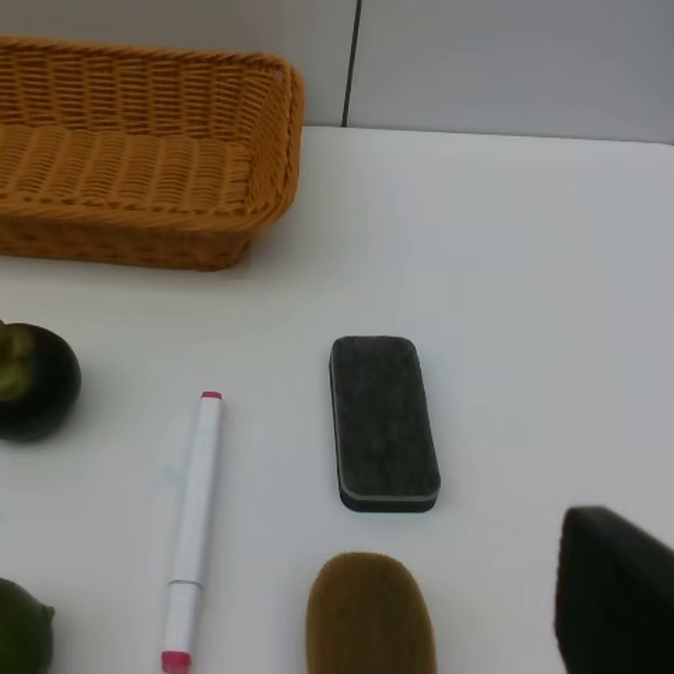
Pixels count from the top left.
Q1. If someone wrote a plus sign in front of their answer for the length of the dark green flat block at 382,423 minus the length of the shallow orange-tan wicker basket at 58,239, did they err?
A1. yes

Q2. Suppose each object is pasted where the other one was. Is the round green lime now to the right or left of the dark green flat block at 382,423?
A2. right

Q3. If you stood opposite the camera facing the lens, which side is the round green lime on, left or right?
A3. right

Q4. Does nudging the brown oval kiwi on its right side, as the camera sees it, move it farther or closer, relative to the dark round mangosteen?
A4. closer

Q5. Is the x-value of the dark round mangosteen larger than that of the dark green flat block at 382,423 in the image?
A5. no

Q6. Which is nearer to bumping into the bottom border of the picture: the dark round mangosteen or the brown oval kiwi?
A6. the brown oval kiwi

